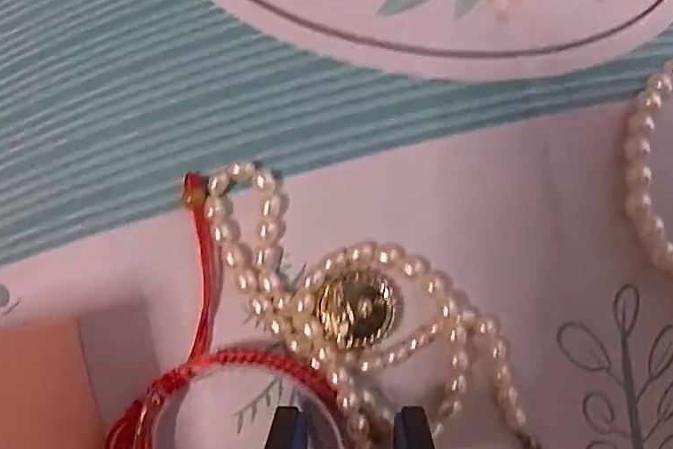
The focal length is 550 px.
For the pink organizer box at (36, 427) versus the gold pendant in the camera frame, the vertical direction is down.
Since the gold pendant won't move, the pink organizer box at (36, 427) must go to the right in the image to meet it.
